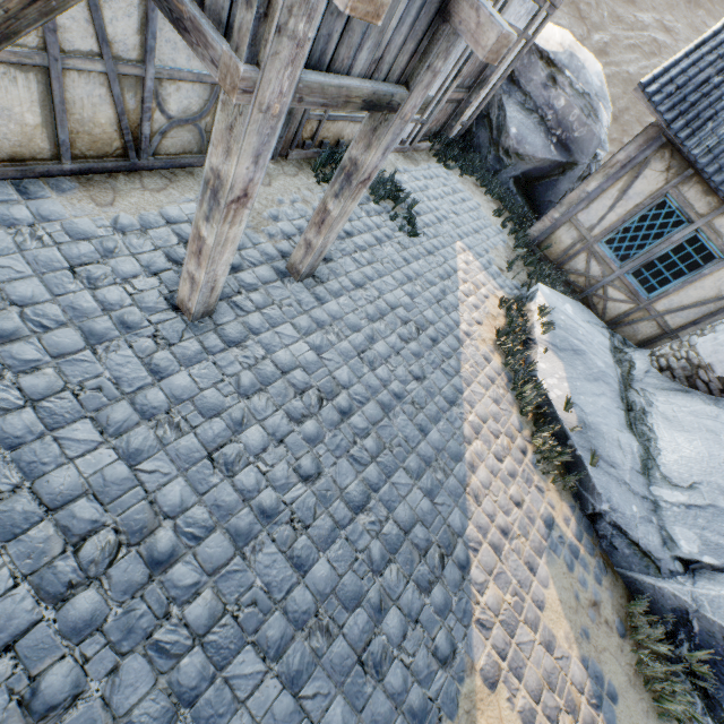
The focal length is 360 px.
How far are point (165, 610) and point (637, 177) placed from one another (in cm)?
943

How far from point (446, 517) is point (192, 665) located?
8.35 feet

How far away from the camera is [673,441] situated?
18.7 ft

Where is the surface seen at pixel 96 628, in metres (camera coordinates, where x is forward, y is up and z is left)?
(2.21, -1.63, 1.62)

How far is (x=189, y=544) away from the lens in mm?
2635

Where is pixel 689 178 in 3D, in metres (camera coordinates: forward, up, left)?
(6.46, 3.28, -5.85)

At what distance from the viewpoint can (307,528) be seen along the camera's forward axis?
3.11m

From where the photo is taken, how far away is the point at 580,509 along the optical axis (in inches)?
202

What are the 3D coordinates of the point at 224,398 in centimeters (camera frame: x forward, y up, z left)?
(326, -33, 124)

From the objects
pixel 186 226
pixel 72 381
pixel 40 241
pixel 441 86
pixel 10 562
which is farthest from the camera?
pixel 441 86

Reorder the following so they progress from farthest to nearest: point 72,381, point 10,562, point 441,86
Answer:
1. point 441,86
2. point 72,381
3. point 10,562

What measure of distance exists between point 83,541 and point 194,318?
1.90 meters

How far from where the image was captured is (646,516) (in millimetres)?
4984

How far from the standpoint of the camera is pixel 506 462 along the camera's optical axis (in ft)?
15.7

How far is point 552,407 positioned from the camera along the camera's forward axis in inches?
219

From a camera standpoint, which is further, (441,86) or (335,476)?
(441,86)

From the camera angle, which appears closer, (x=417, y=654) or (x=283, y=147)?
(x=417, y=654)

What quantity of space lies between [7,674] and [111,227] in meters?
3.36

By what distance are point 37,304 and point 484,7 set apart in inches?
148

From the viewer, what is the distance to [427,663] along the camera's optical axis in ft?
10.2

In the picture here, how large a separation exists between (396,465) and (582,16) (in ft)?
155

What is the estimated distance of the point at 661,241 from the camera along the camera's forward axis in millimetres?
7062

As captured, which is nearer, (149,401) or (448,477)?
(149,401)
